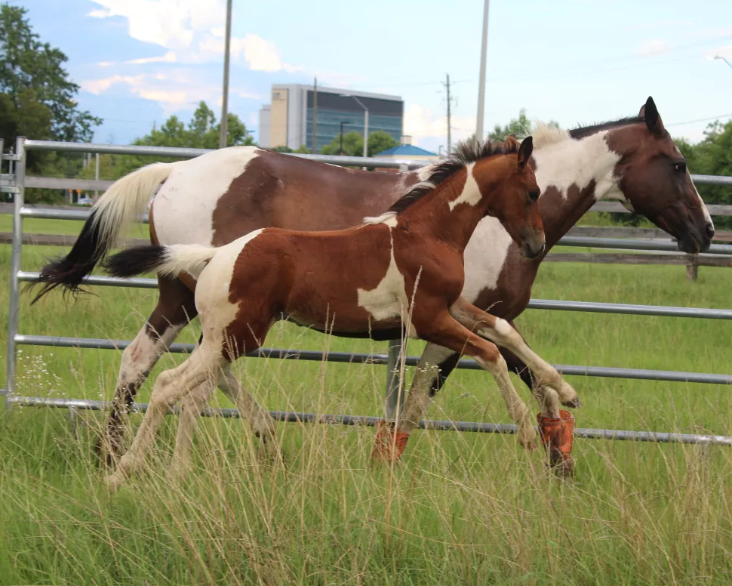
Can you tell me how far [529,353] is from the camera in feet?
11.8

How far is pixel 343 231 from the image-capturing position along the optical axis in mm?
3651

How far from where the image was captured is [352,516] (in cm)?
276

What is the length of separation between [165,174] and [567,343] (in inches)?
169

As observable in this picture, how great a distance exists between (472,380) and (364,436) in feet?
9.78

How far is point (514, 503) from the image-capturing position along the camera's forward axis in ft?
9.11

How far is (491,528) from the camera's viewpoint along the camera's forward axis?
255cm

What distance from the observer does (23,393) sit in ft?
15.1

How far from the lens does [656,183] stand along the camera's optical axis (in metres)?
4.34

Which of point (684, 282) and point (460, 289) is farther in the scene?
point (684, 282)

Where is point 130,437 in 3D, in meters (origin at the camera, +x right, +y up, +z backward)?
(-0.92, -0.57, -3.26)

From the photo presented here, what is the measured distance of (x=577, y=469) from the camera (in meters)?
4.21

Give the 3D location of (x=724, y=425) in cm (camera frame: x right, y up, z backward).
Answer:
(131, -49, -305)

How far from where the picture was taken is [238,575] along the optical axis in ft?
8.18

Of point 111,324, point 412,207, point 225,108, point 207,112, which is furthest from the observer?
point 207,112

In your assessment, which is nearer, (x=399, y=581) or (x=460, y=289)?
(x=399, y=581)

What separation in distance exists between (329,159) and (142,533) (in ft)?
8.59

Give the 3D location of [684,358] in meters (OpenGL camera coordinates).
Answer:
(2.56, -0.52, -6.67)

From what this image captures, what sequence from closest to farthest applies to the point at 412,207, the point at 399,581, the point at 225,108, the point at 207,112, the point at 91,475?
the point at 399,581 < the point at 91,475 < the point at 412,207 < the point at 225,108 < the point at 207,112

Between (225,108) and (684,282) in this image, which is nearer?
(684,282)

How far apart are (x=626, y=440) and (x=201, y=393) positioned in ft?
6.43

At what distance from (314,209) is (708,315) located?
2285mm

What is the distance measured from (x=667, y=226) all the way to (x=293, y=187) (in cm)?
198
